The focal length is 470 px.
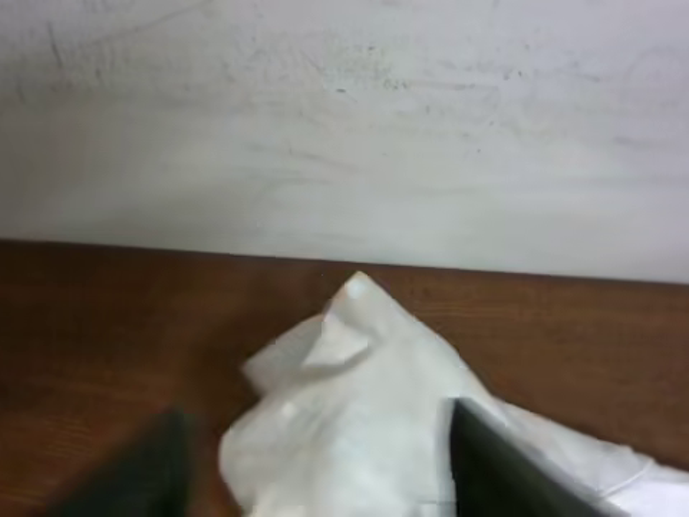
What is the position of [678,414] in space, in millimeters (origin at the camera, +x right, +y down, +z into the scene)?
(170, 80, 243)

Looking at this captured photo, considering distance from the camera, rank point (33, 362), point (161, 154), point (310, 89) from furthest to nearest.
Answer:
point (33, 362), point (161, 154), point (310, 89)

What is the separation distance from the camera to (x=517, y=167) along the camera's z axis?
0.21 m

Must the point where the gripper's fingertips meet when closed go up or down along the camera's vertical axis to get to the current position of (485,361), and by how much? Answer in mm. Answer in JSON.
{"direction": "down", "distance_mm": 22}

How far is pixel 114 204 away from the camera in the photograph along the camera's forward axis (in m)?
0.25

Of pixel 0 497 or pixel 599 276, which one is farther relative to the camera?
pixel 599 276

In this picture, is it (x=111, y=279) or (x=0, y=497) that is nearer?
(x=0, y=497)

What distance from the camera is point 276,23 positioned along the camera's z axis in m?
0.15

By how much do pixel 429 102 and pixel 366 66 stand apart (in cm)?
2.9

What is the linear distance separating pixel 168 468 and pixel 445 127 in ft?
0.52

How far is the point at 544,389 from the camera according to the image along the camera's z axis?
0.25 metres

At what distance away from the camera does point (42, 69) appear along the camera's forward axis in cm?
17.6

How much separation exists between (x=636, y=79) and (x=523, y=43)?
44 mm

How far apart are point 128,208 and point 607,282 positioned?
0.28m

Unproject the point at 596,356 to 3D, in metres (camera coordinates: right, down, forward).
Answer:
(0.137, 0.054, 0.259)

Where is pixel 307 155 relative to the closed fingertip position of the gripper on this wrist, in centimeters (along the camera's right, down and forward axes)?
(-1.1, -8.0, 11.4)

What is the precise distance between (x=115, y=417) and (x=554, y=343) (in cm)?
24.3

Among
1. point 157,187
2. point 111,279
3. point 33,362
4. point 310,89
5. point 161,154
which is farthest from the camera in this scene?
point 111,279

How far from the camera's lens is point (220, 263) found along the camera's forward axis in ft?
0.95

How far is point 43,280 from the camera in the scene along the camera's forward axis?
0.935ft

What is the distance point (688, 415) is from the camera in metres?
0.24

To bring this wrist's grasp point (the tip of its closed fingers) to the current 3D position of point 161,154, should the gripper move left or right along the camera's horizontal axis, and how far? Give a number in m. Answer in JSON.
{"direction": "left", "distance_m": 0.081}

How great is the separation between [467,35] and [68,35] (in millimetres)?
140

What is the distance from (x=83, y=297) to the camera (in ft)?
0.91

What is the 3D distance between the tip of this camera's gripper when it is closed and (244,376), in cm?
16.9

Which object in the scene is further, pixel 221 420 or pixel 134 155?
pixel 221 420

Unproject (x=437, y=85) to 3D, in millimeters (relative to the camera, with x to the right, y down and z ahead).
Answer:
(34, -64, 173)
